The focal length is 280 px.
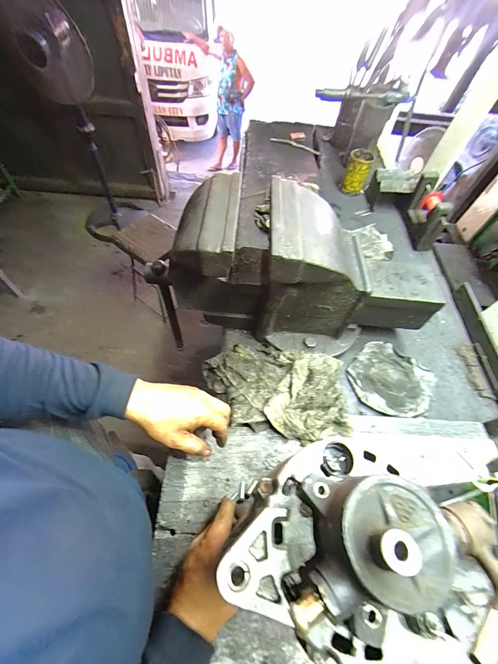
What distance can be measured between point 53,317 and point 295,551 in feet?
5.785

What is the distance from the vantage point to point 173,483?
17.19 inches

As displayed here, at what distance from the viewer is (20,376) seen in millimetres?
317

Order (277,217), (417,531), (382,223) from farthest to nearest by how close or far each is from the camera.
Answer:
(382,223) → (277,217) → (417,531)

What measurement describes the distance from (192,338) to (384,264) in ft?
3.878

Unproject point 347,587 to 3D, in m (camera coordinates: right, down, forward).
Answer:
(0.055, 0.144, 0.156)

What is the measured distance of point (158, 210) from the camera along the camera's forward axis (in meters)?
2.084

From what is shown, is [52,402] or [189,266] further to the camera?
[189,266]

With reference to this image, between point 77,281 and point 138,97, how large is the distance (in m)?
1.097

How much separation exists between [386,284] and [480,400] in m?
0.332

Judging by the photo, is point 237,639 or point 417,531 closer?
point 417,531

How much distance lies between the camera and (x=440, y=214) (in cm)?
71.4

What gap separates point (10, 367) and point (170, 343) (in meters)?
1.209

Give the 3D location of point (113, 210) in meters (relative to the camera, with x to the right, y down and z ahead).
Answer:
(-0.952, -0.854, 1.950)

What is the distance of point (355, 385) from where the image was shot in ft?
1.891

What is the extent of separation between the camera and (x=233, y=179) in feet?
1.495

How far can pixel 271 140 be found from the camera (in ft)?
3.665

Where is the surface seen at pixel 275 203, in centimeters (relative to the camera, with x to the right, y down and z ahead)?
(4.2, -20.3, 43.8)

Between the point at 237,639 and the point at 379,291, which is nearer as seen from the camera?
the point at 237,639

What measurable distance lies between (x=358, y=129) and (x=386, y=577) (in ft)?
3.816

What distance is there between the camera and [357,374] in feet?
1.911

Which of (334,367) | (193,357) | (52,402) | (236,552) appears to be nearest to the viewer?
(236,552)

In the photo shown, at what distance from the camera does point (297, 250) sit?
1.286 ft
